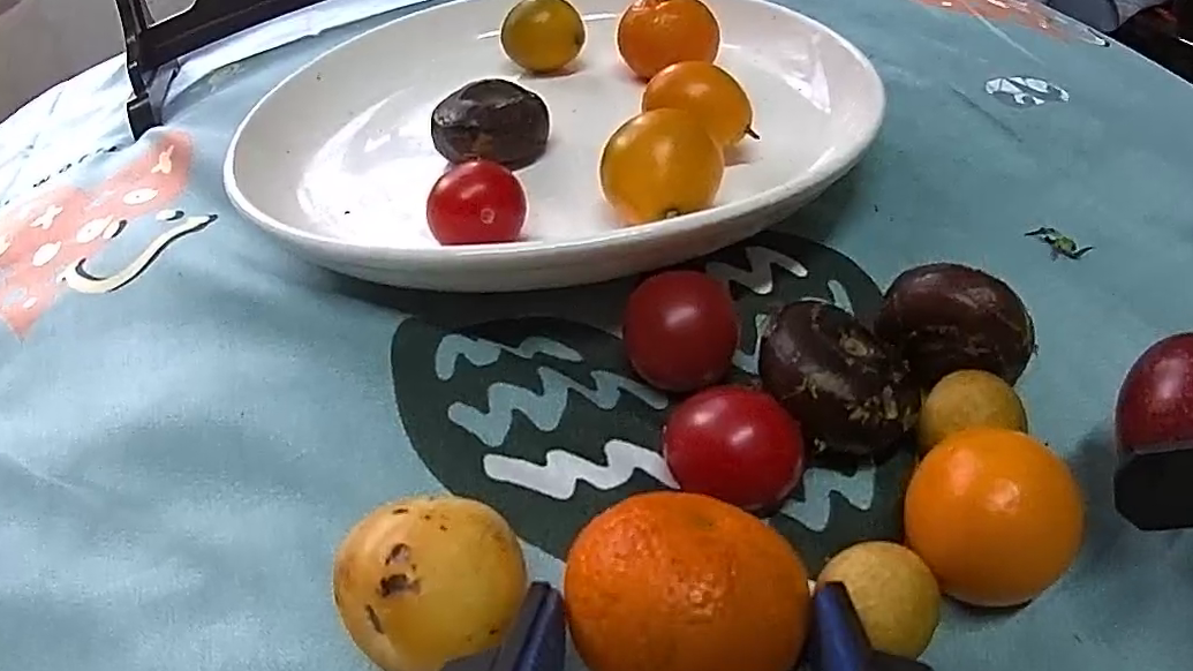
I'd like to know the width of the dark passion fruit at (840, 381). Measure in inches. 1.6
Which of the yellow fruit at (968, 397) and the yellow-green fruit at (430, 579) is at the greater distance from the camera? yellow fruit
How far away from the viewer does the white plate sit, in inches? 9.9
